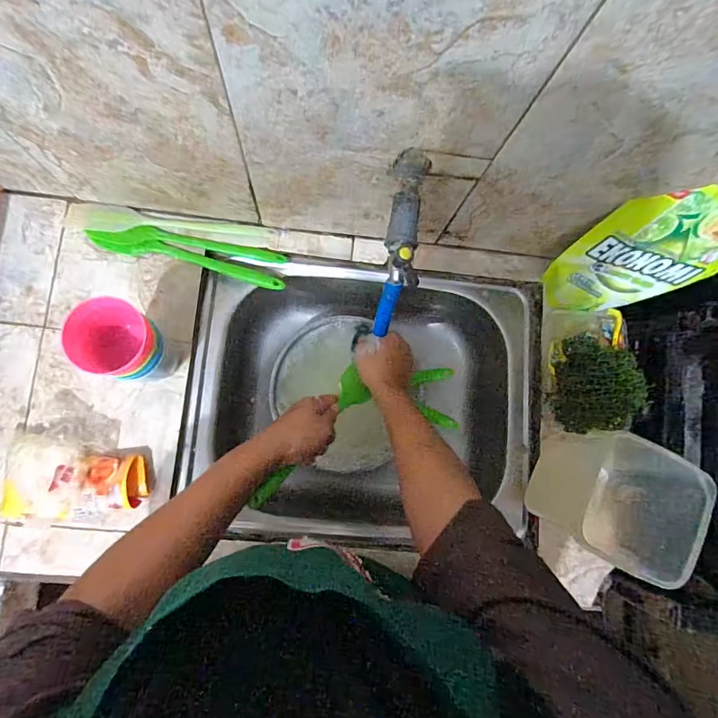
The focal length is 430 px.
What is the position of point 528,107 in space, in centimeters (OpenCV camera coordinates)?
(13.8, -20.7, 35.7)

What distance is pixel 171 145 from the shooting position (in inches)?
17.22

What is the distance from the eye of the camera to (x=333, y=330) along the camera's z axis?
691 millimetres

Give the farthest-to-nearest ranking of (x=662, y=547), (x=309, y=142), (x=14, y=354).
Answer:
(x=14, y=354) → (x=662, y=547) → (x=309, y=142)

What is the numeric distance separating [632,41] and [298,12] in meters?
0.224

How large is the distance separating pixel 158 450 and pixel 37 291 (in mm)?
271

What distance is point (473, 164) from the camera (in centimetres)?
43.9

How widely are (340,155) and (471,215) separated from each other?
0.190 metres

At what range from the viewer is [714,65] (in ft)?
1.002

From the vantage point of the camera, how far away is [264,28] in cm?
29.8

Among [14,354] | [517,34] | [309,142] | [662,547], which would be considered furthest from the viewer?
[14,354]

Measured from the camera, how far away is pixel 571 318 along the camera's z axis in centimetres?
62.6

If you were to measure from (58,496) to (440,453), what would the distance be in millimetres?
449

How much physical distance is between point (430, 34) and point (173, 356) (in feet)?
1.520

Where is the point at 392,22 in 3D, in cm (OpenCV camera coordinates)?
(2.2, -22.5, 28.8)

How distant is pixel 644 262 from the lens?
53.4 cm

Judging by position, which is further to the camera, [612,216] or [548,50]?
[612,216]

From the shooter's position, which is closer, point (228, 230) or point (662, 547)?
point (662, 547)

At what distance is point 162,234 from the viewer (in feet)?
1.914

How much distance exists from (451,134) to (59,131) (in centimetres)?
39.3

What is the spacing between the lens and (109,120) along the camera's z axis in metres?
0.410

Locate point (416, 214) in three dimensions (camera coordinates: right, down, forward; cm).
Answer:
(5.7, -14.6, 43.2)
